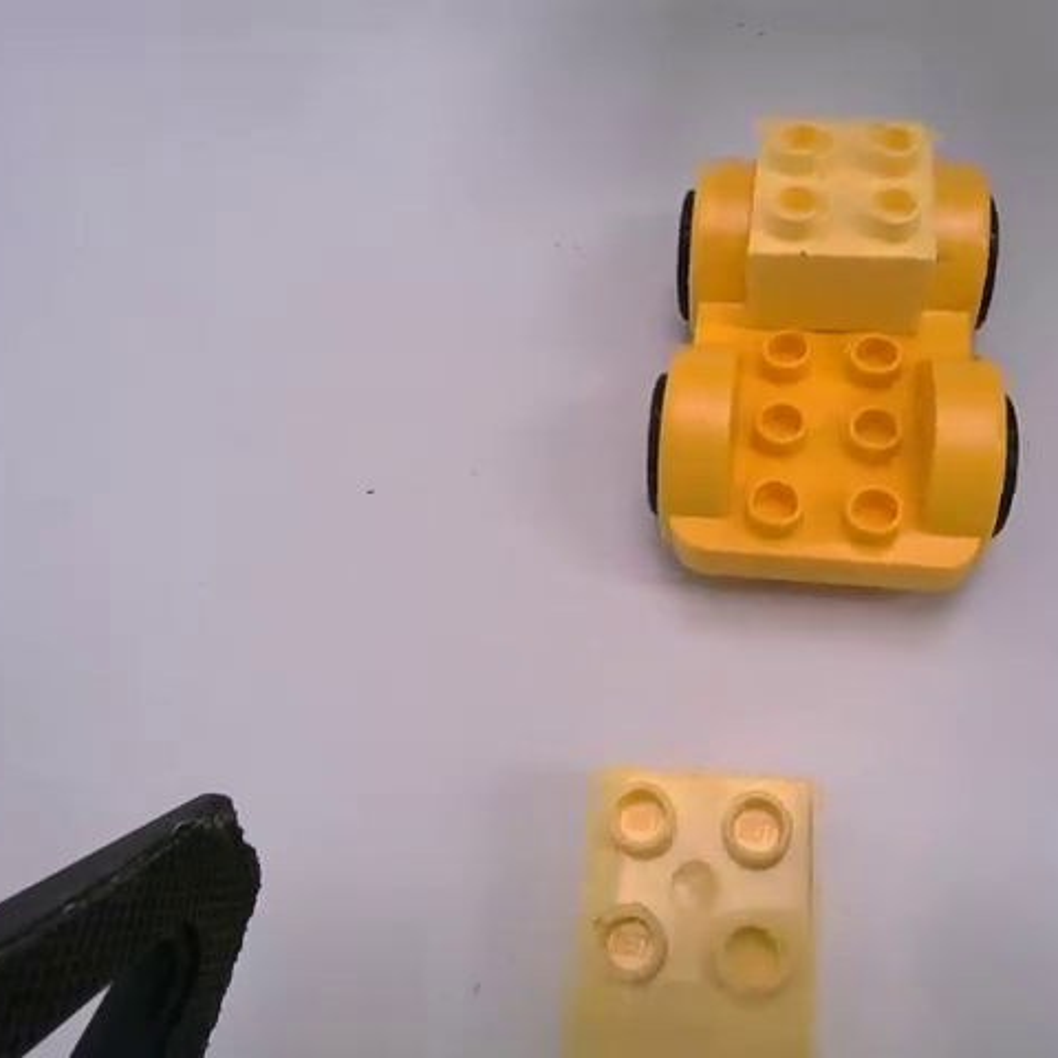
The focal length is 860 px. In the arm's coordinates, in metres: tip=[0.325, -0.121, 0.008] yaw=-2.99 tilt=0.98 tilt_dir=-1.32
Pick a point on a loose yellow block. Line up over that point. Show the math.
Loose yellow block: pixel (695, 981)
Where the gripper would land: (691, 883)
Offset right in the picture ≈ 0.000 m
Offset up in the picture ≈ -0.012 m
Picture right, in the arm's axes = (cos(yaw), sin(yaw)) = (cos(-2.99), sin(-2.99)) = (-0.989, -0.151)
Picture up, in the arm's axes = (-sin(yaw), cos(yaw)) = (0.151, -0.989)
Move = offset right × picture right + offset up × picture up = 0.000 × (-0.989, -0.151) + (-0.012) × (0.151, -0.989) = (-0.002, 0.012) m
New position = tip + move = (0.325, -0.121) + (-0.002, 0.012) = (0.323, -0.109) m
Length of the move = √((-0.002)² + 0.012²) = 0.012 m
Lined up before moving (within 0.02 m)? 0.012 < 0.02, so yes
